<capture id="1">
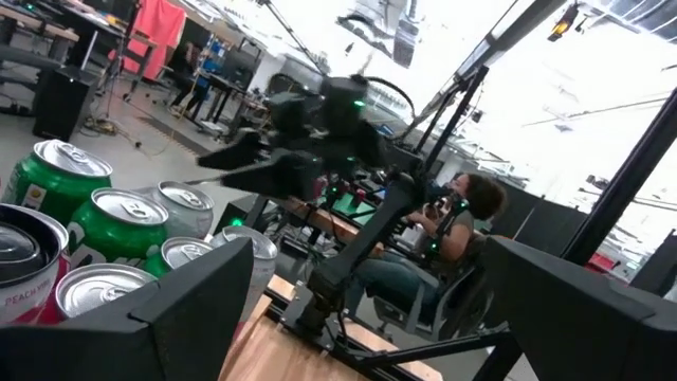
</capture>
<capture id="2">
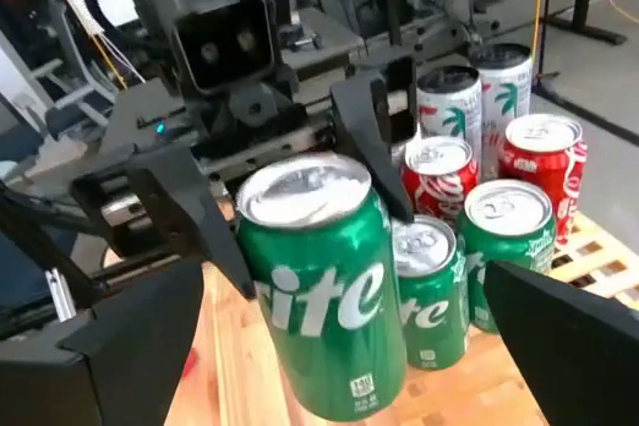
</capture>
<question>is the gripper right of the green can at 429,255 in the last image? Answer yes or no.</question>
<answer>no</answer>
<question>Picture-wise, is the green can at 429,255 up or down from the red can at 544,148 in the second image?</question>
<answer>down</answer>
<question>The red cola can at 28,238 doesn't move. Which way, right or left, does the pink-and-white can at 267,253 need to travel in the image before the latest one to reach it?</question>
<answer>left</answer>
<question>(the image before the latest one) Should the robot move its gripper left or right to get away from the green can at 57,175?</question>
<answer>right</answer>
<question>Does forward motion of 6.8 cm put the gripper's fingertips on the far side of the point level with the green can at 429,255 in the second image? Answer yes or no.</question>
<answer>no</answer>
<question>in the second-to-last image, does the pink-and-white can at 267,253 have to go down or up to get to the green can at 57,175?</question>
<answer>up</answer>
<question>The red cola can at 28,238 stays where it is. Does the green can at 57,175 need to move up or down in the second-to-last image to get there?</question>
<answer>down</answer>
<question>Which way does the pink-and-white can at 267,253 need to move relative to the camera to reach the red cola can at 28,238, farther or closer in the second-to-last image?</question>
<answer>closer</answer>
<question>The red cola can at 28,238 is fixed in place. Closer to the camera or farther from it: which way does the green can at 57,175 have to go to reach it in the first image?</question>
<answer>closer</answer>
